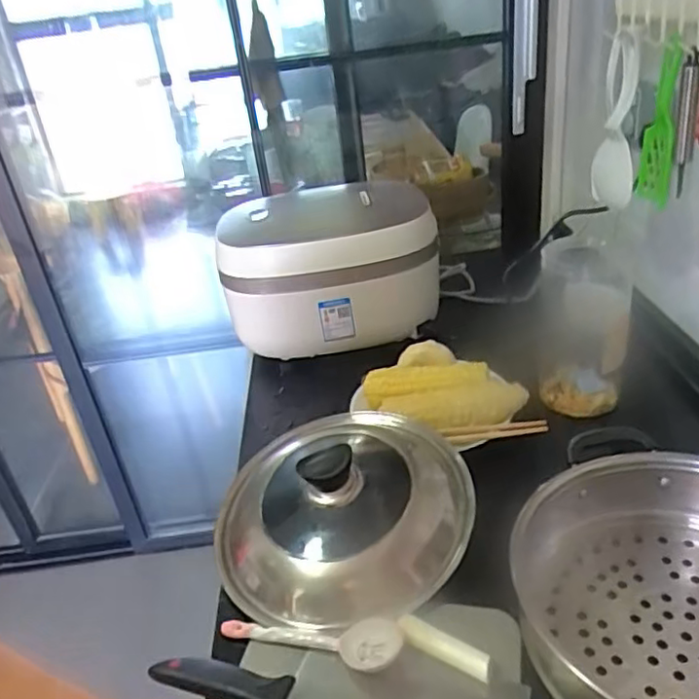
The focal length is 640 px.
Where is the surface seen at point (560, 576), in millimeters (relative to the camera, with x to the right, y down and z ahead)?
(192, 207, 585)

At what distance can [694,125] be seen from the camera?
0.60 metres

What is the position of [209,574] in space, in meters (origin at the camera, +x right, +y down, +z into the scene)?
(-0.342, 0.551, 1.569)

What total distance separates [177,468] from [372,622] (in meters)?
1.50

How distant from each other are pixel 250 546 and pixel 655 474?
42.2 cm

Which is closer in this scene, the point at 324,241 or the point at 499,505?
the point at 499,505

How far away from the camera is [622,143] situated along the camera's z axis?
70.4 cm

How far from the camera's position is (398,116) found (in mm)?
2268

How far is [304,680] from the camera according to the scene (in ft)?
2.18

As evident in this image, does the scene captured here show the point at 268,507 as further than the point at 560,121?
No

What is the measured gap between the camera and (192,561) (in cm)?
159.0

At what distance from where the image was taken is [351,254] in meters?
0.86

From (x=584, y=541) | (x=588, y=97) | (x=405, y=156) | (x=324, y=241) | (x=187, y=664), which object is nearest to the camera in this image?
(x=187, y=664)

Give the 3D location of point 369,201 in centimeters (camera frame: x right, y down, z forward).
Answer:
(3.0, -22.1, 95.4)

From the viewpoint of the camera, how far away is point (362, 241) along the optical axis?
0.86 m

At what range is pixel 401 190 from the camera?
96.8cm

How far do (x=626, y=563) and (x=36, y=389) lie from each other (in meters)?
1.68

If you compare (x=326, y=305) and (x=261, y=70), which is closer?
(x=326, y=305)

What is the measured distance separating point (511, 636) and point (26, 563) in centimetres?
150.7

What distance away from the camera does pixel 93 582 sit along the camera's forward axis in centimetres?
162.0

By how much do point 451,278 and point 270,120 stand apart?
58.2 centimetres

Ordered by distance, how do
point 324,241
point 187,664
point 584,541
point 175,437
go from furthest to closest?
point 175,437, point 324,241, point 584,541, point 187,664

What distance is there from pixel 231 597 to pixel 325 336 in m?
0.41
